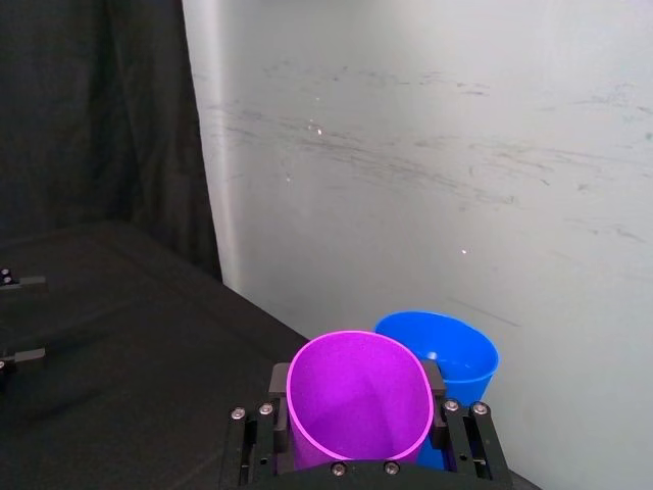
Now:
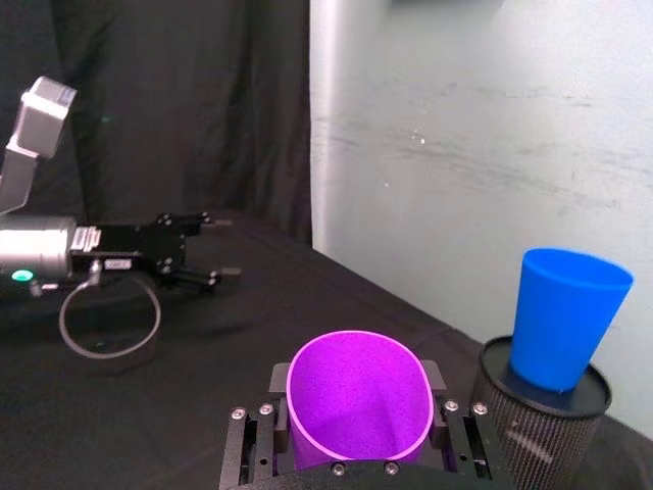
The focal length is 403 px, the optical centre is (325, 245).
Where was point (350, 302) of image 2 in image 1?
[229, 342]
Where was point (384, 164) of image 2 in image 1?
[283, 157]
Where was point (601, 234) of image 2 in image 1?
[501, 231]
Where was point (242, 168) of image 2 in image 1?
[121, 171]
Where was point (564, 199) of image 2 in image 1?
[464, 195]
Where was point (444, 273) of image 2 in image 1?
[354, 272]
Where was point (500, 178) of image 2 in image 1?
[400, 172]
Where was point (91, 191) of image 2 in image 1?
out of view
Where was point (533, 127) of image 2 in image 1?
[428, 116]
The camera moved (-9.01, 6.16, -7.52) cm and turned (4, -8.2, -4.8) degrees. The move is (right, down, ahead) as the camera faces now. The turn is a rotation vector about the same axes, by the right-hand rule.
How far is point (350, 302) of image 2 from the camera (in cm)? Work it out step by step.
Same point in image 1: (229, 342)
Lens distortion: small
Without the rotation = (229, 342) rotated by (-4, 8.2, 4.8) degrees = (278, 364)
Parallax in x = 278 - 350 = -72 px
Pixels from centre = 278 - 325 = -47 px
Depth = (focal length * move right - pixels from centre * move ahead) / parallax = (403 * (-9.01) - (-47) * (-7.52)) / (-72) = (-3631.03 - 353.44) / (-72) = -3984.47 / (-72) = 55.3 cm
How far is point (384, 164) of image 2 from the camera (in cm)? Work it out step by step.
Same point in image 1: (283, 157)
Lens distortion: small
Without the rotation = (283, 157) rotated by (-4, 8.2, 4.8) degrees = (347, 186)
Parallax in x = 347 - 384 = -37 px
Pixels from centre = 347 - 325 = 22 px
Depth = (focal length * move right - pixels from centre * move ahead) / parallax = (403 * (-9.01) - 22 * (-7.52)) / (-37) = (-3631.03 - (-165.44)) / (-37) = -3465.59 / (-37) = 93.7 cm
